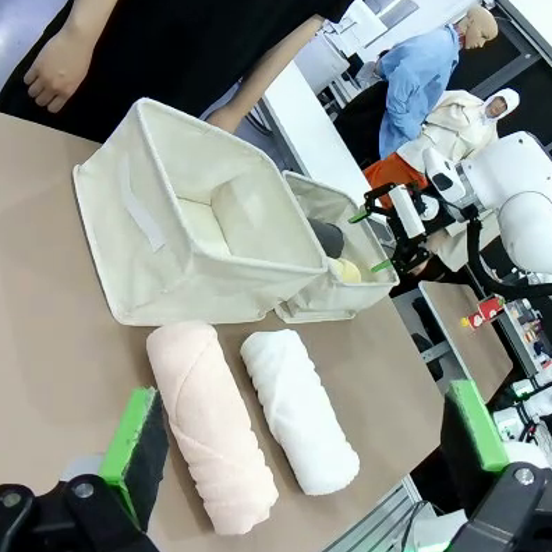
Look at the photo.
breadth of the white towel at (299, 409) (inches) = 3.3
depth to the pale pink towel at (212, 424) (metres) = 0.453
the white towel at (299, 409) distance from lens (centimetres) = 57.9
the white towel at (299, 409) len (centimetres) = 21.5
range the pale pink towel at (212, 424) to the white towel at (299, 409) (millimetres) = 152
